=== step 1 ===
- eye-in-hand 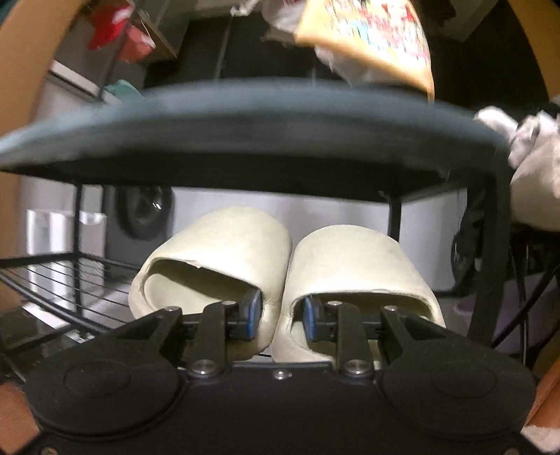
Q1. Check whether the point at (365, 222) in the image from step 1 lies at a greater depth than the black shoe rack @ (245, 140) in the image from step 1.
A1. Yes

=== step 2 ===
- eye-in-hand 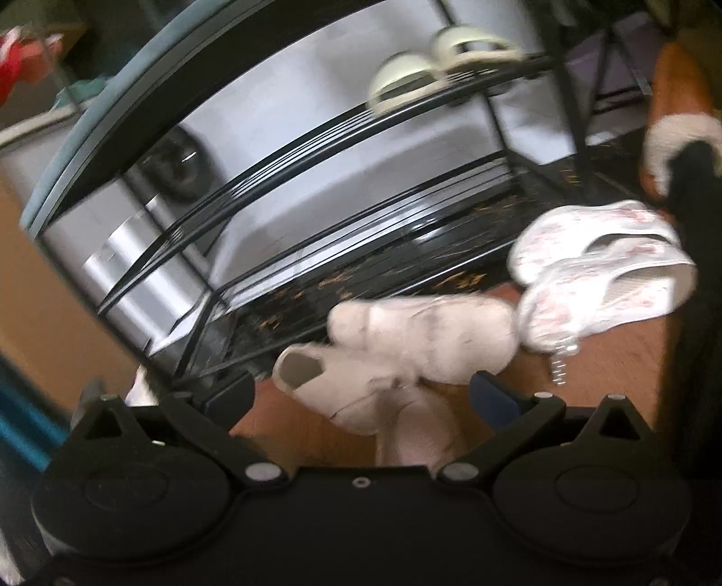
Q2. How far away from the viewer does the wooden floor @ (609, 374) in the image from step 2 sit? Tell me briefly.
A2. 259 millimetres from the camera.

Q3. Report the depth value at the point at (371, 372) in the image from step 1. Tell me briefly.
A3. Looks like 54 millimetres.

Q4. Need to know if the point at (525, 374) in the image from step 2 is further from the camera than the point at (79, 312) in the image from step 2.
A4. No

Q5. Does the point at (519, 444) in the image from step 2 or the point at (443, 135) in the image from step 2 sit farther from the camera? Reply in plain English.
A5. The point at (443, 135) in the image from step 2, by depth.

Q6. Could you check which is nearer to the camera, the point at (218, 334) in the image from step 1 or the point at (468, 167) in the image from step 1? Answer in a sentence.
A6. The closer one is the point at (218, 334) in the image from step 1.

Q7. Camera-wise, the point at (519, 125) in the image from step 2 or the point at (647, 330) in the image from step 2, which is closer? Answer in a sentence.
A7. The point at (647, 330) in the image from step 2 is closest.

